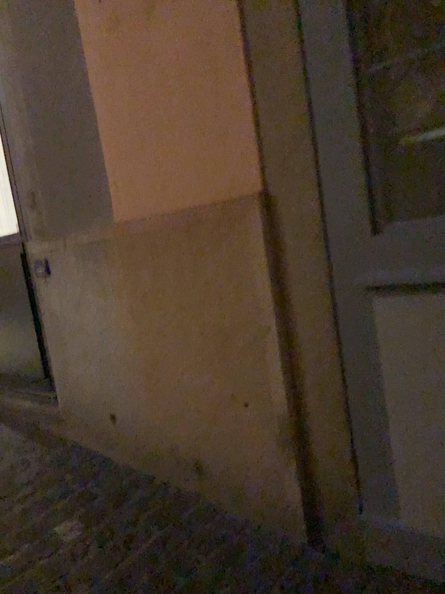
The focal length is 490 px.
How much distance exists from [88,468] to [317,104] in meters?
1.65

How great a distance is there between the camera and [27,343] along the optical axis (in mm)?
2680

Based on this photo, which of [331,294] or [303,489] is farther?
[303,489]

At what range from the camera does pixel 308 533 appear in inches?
61.3

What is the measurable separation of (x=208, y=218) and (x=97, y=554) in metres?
1.12

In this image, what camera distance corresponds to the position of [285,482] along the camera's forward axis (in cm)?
159

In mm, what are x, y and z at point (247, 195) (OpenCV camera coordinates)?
(79, -283, 1465)

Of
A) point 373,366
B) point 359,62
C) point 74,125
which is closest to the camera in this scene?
point 359,62

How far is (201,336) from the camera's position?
169cm

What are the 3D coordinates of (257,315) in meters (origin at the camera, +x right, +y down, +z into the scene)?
(0.11, 0.08, 1.51)

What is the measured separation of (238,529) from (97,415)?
2.92ft

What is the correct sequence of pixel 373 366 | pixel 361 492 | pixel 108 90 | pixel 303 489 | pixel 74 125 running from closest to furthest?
pixel 373 366
pixel 361 492
pixel 303 489
pixel 108 90
pixel 74 125

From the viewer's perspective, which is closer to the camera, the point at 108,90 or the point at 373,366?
the point at 373,366

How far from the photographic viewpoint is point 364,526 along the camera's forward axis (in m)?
1.45

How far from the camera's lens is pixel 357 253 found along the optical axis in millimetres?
1308

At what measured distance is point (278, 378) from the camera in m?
1.52

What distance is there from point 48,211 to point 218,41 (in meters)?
1.14

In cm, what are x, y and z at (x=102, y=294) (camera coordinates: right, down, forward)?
(-49, 2, 201)

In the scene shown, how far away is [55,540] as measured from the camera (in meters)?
1.64

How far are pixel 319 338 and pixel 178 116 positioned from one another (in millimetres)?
832

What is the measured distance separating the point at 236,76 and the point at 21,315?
1800mm

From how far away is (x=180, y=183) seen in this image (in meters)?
1.63

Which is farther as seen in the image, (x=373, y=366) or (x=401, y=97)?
(x=373, y=366)
